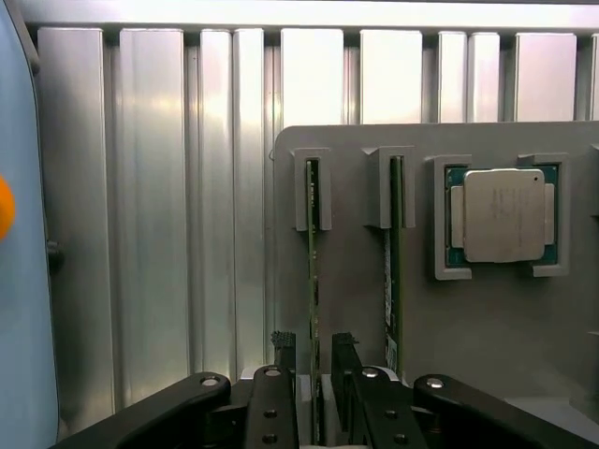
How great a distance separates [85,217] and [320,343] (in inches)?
5.29

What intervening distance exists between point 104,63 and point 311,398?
7.55 inches

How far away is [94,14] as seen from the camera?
0.18 meters

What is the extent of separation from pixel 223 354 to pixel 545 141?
19.7 centimetres

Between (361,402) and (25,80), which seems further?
(25,80)

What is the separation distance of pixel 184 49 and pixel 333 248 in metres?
0.13

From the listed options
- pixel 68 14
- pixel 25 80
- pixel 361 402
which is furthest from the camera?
pixel 68 14

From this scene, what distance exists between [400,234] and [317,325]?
2.37 inches

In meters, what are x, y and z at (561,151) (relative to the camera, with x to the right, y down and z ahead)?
(0.132, -0.039, 0.183)

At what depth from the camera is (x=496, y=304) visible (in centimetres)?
18.5

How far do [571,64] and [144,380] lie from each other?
0.28 m

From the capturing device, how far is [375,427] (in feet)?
0.25

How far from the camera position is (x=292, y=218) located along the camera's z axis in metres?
0.18

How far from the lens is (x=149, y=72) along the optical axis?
7.21 inches

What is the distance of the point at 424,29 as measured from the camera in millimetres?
186

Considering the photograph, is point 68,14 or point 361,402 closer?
point 361,402

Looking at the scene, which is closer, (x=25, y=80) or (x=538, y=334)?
(x=25, y=80)

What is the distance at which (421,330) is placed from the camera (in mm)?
184

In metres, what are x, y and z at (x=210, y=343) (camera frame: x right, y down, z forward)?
(-0.046, 0.060, 0.192)

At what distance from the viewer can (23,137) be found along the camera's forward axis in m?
0.15

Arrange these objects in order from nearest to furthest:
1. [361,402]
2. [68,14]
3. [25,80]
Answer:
[361,402] < [25,80] < [68,14]

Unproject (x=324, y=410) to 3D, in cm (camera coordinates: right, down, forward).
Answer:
(1.1, 8.1, 16.4)

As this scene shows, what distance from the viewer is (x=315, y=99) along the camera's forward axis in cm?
18.4
